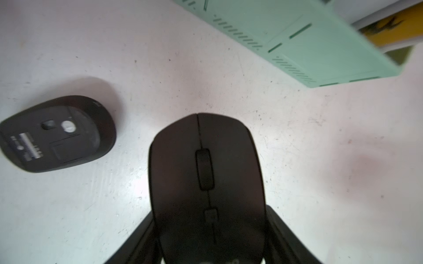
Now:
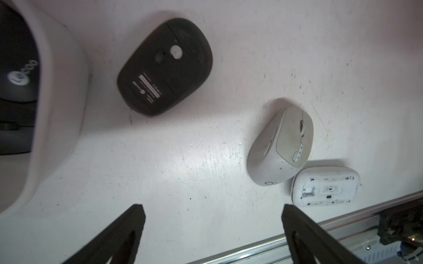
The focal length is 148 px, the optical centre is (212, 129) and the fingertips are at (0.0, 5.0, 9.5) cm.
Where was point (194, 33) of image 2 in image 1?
[94, 117]
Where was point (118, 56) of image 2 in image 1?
[25, 98]
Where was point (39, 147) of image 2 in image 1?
out of view
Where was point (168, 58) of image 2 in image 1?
[58, 129]
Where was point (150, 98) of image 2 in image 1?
[27, 156]
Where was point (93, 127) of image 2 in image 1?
out of view
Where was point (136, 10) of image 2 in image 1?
[63, 67]
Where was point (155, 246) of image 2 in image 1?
out of view
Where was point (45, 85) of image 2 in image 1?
out of view
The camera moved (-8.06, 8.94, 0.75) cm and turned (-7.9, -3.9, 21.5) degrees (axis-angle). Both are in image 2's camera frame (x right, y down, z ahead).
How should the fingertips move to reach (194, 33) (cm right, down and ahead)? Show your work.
Match in image 1: (94, 117)
Lens distortion: small
Corrected for the turn = (94, 117) rotated by (7.9, 3.9, -21.5) degrees = (109, 138)
Parallax in y = 138 - 33 = 105 px
Pixels from centre = 138 - 129 = 9 px
Depth = (focal length * move down - pixels from centre * move ahead) / parallax = (148 * 8.94 - 9 * 0.75) / 105 = (1323.12 - 6.75) / 105 = 1316.37 / 105 = 12.5 cm
Right of the camera ~ -1.5 cm
Down from the camera ~ -7.6 cm
From the fingertips = (right, down, depth) - fingertips = (-1.5, -7.6, 12.5) - (0.0, 5.0, 9.5) = (-1.5, -12.6, 3.0) cm
If I closed now, would that point be between the fingertips? no
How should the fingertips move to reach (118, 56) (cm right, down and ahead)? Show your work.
Match in image 1: (25, 98)
Lens distortion: small
Corrected for the turn = (25, 98) rotated by (7.9, 3.9, -21.5) degrees = (46, 145)
Parallax in y = 145 - 56 = 89 px
Pixels from centre = 145 - 129 = 16 px
Depth = (focal length * move down - pixels from centre * move ahead) / parallax = (148 * 8.94 - 16 * 0.75) / 89 = (1323.12 - 12) / 89 = 1311.12 / 89 = 14.7 cm
Right of the camera ~ -9.4 cm
Down from the camera ~ -6.9 cm
From the fingertips = (right, down, depth) - fingertips = (-9.4, -6.9, 14.7) - (0.0, 5.0, 9.5) = (-9.4, -11.9, 5.2) cm
If I closed now, would that point be between the fingertips? no
